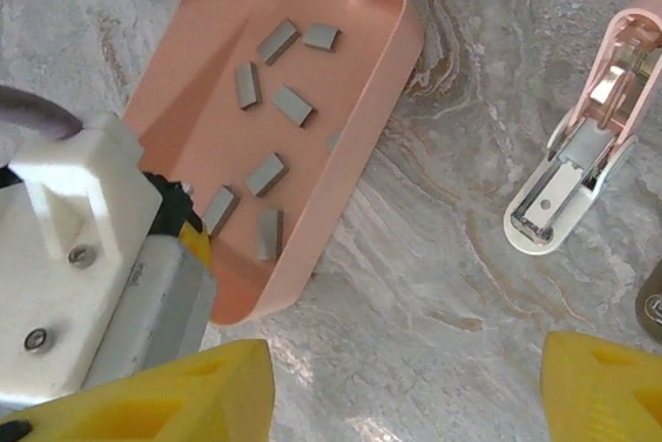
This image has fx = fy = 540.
What distance along the pointing axis separates the jaws from the salmon tray at (x=375, y=86)?
16.0 cm
How big is the sideways gap from the hand to the stapler at (x=595, y=138), and which way?
Right 7.7 cm
Should the hand be moved left or right to match up with the salmon tray at (x=375, y=86)?
Left
What forward advance puts the fingertips level with the stapler at (x=595, y=138)?
12.7 cm
